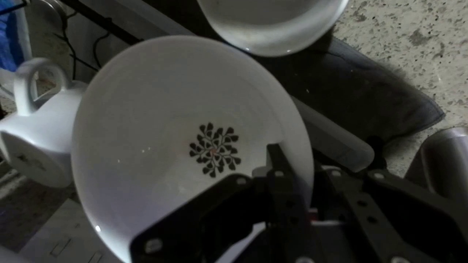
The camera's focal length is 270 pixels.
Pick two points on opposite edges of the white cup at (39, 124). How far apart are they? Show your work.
Real size: about 14.6 cm
Edge pixels: (31, 179), (50, 60)
Size in pixels = sqrt((50 - 31)^2 + (179 - 60)^2) = 121 px
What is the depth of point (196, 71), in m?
0.156
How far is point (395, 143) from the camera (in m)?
0.330
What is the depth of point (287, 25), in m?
0.215
